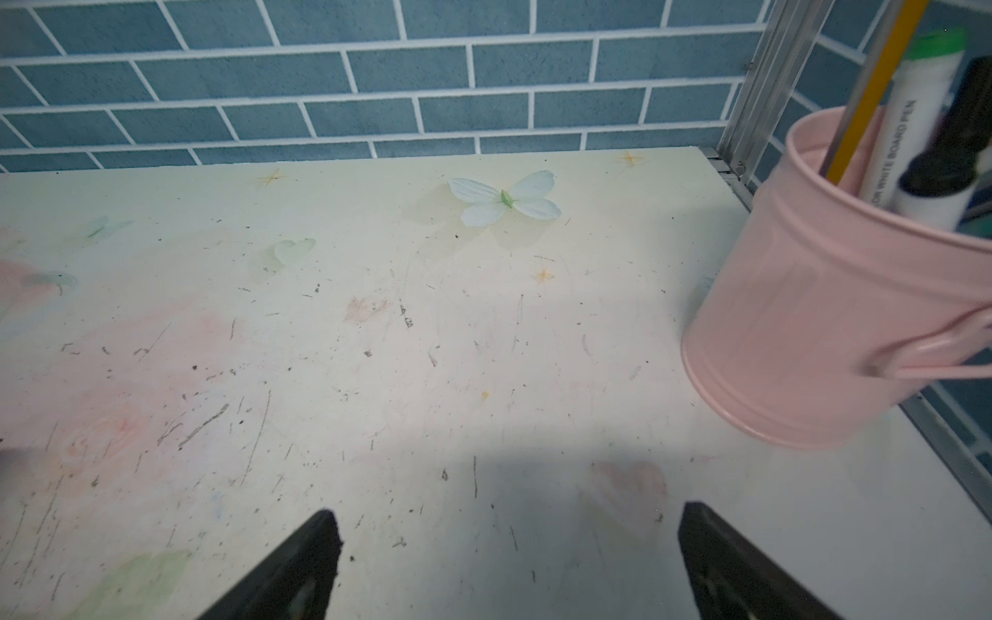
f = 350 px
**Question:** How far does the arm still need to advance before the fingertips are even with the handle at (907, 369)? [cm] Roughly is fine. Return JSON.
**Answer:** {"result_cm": 4}

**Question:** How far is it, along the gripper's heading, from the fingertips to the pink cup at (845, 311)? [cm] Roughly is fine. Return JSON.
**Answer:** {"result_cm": 5}

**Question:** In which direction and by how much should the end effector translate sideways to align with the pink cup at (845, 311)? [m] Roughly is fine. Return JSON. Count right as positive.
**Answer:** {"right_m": 0.12}

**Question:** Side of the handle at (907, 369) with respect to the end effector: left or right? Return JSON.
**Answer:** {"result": "right"}

